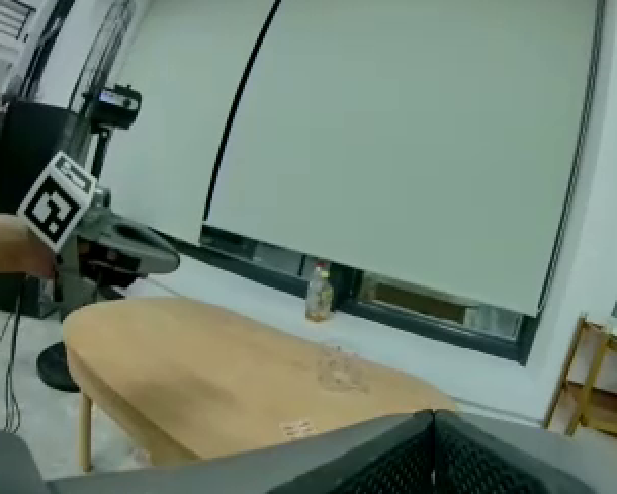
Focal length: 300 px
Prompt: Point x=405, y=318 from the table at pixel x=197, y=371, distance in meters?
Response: 0.95 m

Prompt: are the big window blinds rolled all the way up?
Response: no, they're pulled down over most of the window.

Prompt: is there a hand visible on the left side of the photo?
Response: yes, part of a hand shows at the left edge.

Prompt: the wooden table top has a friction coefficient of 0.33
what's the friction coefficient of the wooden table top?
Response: 0.33

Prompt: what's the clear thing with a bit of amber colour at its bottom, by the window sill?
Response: it's a clear bottle.

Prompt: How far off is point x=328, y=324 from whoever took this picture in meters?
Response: 1.28 m

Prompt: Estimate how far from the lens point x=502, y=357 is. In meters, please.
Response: 1.05 m

